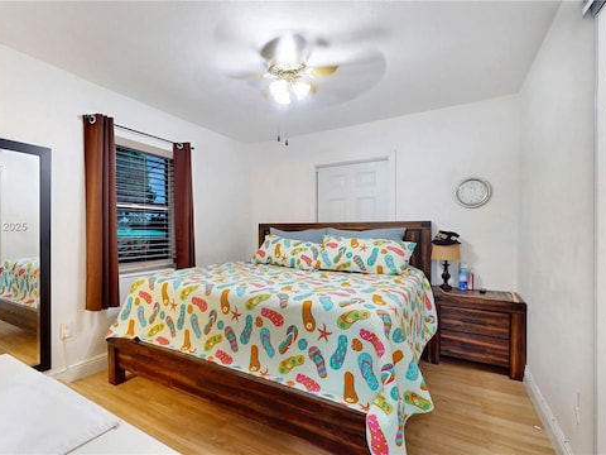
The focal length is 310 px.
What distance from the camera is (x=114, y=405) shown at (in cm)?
194

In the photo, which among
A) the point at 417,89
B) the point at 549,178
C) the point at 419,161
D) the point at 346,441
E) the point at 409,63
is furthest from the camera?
the point at 419,161

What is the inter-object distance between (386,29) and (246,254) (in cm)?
300

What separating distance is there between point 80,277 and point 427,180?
10.6 feet

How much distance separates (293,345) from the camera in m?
1.66

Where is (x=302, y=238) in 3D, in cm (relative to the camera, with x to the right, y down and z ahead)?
(-3, 12, 344)

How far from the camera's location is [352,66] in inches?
89.8

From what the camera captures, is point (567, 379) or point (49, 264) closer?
point (567, 379)

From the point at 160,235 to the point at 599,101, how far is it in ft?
10.5

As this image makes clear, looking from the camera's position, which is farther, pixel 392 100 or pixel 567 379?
pixel 392 100

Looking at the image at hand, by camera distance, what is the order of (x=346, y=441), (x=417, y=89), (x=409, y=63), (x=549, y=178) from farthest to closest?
(x=417, y=89) > (x=409, y=63) > (x=549, y=178) > (x=346, y=441)

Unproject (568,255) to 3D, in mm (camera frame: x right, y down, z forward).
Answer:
(1268, 138, 1679)

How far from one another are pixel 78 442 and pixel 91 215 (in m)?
2.11

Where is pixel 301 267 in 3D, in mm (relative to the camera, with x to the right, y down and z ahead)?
(-40, 381, 3023)

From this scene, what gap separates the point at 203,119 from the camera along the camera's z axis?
127 inches

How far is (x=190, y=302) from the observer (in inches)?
77.6

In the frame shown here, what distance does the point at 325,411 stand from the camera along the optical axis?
1.51 m

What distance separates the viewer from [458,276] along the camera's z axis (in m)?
3.10

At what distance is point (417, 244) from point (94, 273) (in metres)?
2.84

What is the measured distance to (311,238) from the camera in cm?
342

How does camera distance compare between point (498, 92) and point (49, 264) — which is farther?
point (498, 92)

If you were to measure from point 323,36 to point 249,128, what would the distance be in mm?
1859

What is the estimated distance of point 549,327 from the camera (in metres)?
1.97
